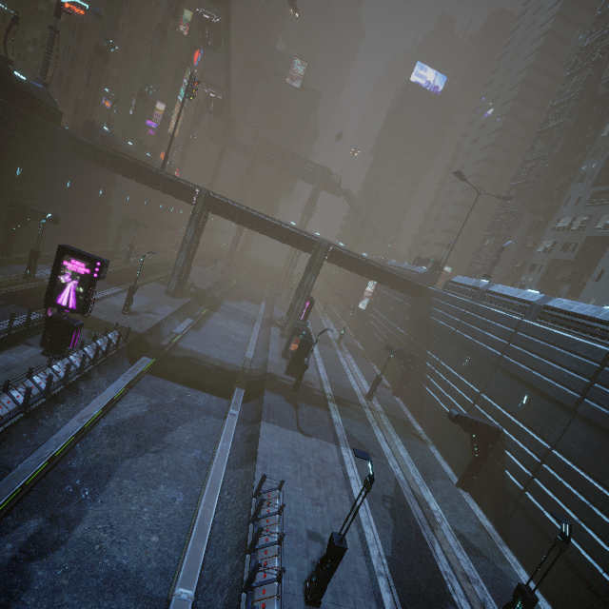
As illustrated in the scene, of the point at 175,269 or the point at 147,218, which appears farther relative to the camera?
the point at 147,218

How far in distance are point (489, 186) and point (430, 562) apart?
6781cm

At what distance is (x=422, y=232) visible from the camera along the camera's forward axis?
75062mm

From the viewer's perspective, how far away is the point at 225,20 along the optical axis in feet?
156

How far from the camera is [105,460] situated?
13.3m

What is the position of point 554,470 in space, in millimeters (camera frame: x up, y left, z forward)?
(-8776, -13202, 16094)

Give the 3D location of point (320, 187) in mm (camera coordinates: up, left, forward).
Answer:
(28687, -3864, 74938)

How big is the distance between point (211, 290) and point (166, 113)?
33.8 meters

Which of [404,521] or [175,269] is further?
[175,269]

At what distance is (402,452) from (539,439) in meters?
8.29

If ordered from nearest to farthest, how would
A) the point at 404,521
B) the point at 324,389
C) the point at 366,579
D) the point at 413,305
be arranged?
the point at 366,579 < the point at 404,521 < the point at 324,389 < the point at 413,305

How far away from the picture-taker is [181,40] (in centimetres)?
6181

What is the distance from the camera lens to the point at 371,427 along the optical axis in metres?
23.5

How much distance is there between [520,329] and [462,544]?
44.9 feet

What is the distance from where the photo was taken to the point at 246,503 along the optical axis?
13125 millimetres

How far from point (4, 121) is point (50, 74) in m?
21.1

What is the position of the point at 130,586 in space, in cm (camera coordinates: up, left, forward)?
(-888, 547, 959)

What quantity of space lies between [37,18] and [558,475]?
206 feet

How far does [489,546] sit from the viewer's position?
53.1 ft

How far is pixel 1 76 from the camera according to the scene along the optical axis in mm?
21656

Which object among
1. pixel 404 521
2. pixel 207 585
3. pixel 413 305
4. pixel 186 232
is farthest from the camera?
pixel 413 305

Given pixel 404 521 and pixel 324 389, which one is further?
pixel 324 389

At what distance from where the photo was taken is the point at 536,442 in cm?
1728
